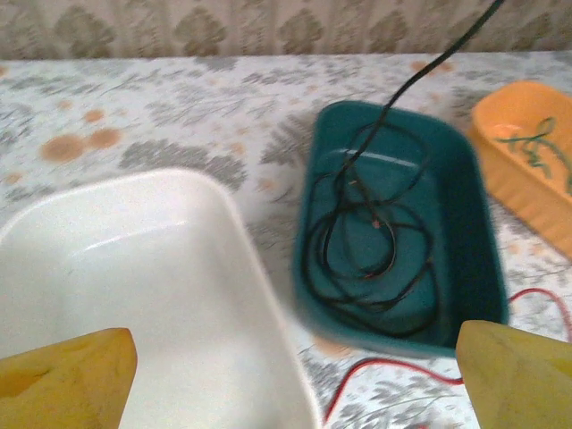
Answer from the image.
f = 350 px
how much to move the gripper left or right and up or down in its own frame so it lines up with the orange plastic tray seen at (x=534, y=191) right: 24.4 cm and down: 5.8 cm
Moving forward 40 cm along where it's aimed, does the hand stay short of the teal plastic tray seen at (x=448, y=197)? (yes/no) no
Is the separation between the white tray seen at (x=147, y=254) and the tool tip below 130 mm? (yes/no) no
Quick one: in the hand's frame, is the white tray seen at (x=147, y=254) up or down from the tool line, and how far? down: 9.0 cm
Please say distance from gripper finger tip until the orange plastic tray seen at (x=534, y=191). approximately 35.6 cm
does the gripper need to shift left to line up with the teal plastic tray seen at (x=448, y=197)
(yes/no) no
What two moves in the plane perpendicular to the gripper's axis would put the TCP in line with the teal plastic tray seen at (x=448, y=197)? right: 16.3 cm and down: 6.9 cm
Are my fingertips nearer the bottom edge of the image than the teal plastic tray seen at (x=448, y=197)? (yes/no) yes
